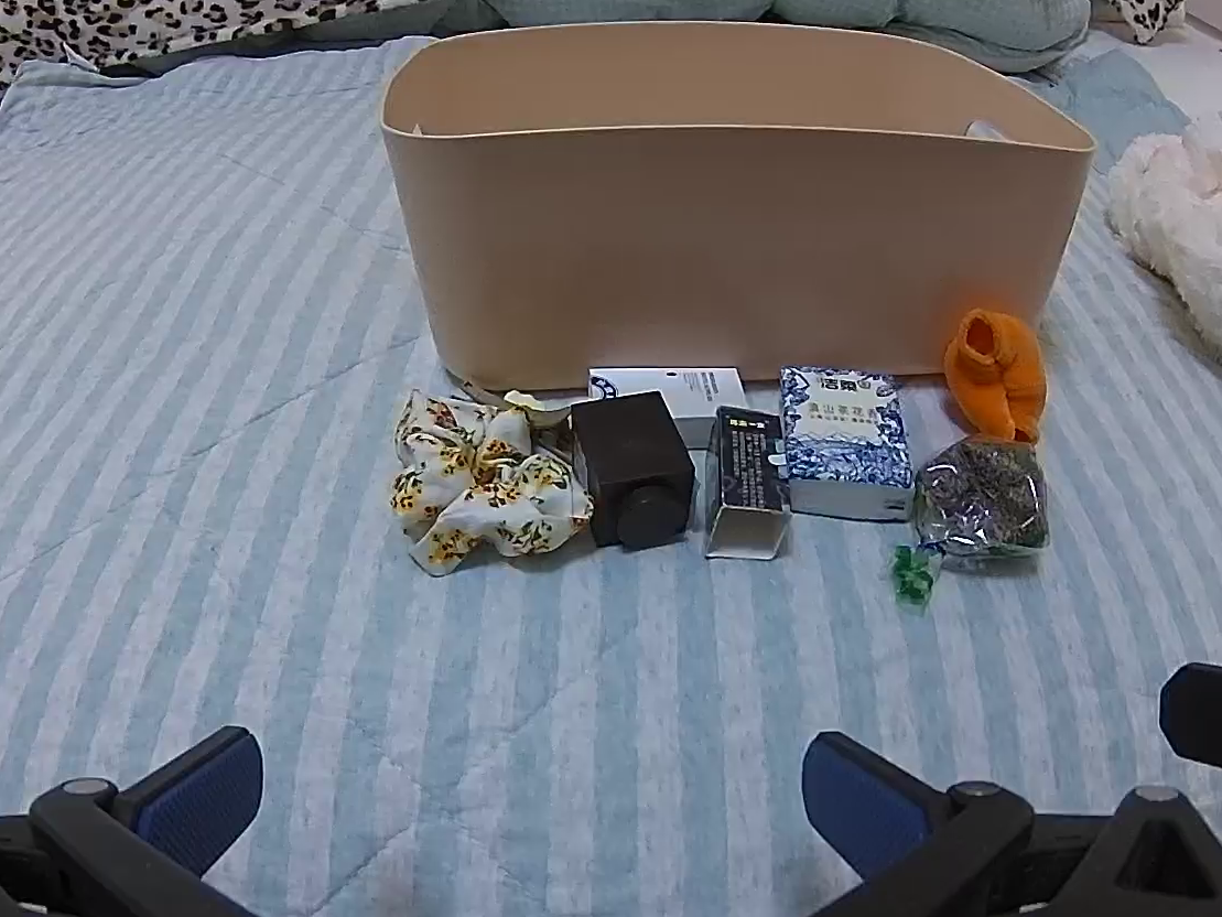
Operator: How far is the white box at pixel (671, 386) from where the picture was taken in centimetres? Digits only. If something is missing from the image, reply "can't see it".
Robot: 30.5
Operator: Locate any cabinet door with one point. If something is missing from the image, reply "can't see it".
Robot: can't see it
Operator: Any dark carton in view? (Y/N)
Robot: Y
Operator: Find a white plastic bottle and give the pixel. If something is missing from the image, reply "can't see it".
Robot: can't see it
Operator: Give a pixel on an orange cloth, and its distance along the optical axis in centimetres. If something is missing from the image, reply "can't see it".
Robot: (996, 374), 28.6 cm
